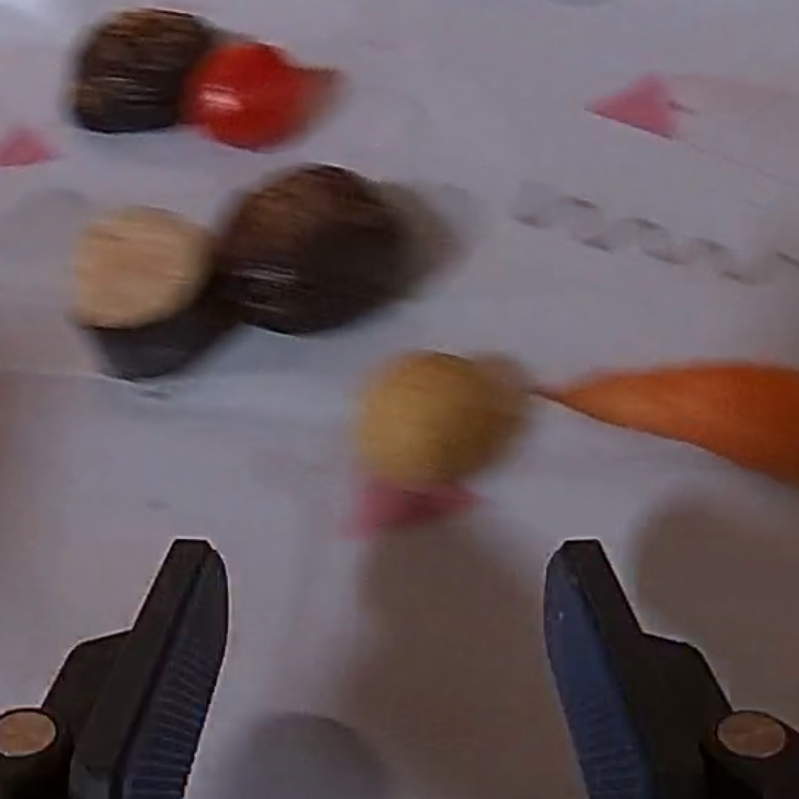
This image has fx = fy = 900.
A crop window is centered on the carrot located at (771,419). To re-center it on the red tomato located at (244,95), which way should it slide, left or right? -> left
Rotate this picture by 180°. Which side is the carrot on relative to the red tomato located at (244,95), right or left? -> left
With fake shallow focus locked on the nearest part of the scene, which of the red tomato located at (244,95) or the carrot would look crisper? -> the carrot
